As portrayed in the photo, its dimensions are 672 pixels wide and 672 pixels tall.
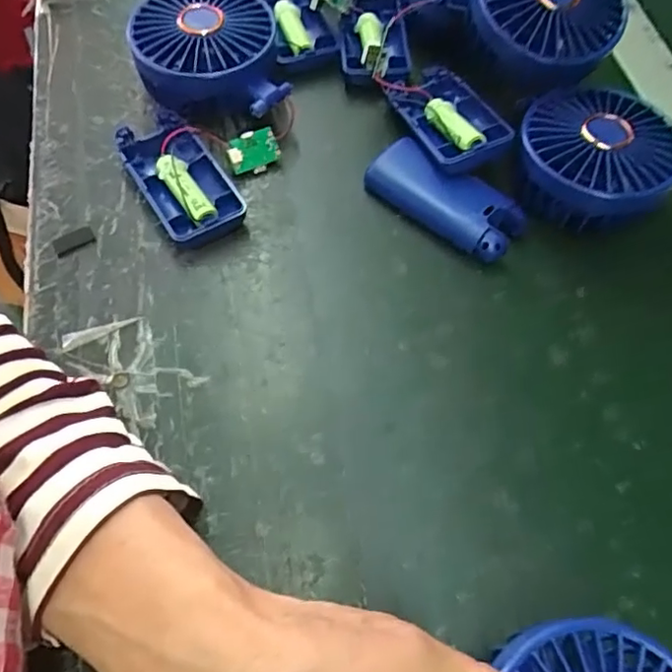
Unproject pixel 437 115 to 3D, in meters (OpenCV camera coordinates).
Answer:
(0.061, -0.133, 0.357)

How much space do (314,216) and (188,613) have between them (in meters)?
0.23

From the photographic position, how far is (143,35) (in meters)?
0.36

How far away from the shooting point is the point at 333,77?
397 mm

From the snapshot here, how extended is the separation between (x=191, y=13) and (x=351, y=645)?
35.3 cm

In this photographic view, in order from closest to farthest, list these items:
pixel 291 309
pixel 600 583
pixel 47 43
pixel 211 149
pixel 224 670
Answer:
pixel 224 670, pixel 600 583, pixel 291 309, pixel 211 149, pixel 47 43

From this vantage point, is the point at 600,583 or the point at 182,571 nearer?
the point at 182,571

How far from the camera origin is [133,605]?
0.607ft

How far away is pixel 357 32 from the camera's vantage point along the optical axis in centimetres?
41.7

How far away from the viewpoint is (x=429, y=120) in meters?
0.36

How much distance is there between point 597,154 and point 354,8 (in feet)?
0.67

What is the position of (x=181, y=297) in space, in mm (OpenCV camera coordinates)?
(-84, -21, 322)

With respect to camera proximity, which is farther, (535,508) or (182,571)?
(535,508)

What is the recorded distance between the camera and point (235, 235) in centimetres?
33.8

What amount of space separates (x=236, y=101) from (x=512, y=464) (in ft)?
0.85

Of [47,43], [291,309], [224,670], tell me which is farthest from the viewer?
[47,43]

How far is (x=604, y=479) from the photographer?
0.926 ft

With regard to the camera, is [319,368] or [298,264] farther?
[298,264]

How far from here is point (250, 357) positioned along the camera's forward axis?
307 millimetres

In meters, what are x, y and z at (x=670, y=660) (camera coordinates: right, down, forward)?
(0.120, 0.117, 0.214)

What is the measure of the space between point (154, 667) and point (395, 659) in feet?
0.24

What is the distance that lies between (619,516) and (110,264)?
0.950 feet

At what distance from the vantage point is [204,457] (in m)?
0.28
